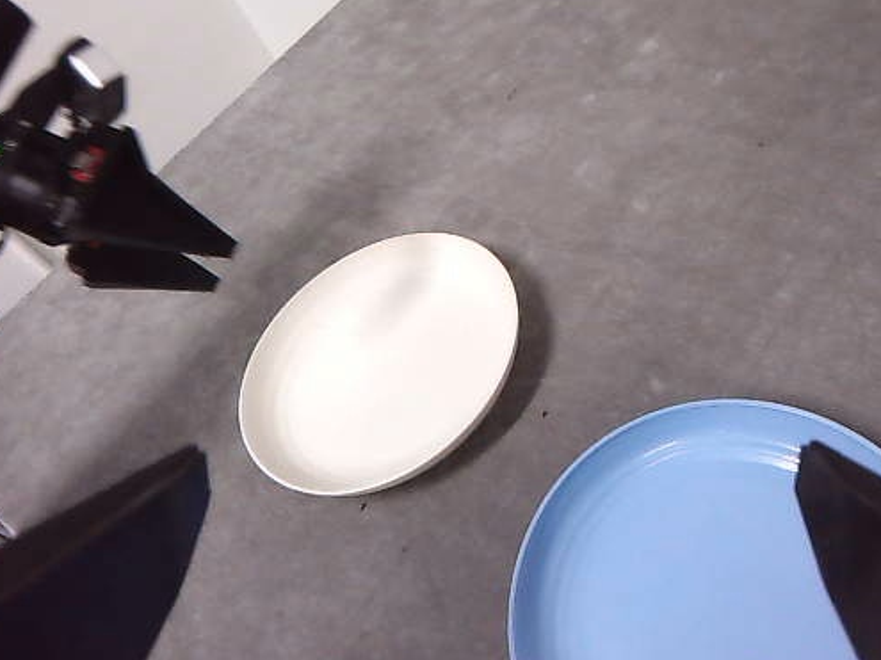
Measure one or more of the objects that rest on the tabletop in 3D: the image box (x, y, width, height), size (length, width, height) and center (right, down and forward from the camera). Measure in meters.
white oval plate: [238, 233, 280, 263]; [0.193, 0.189, 0.018]; [-0.039, 0.019, 0.543] m

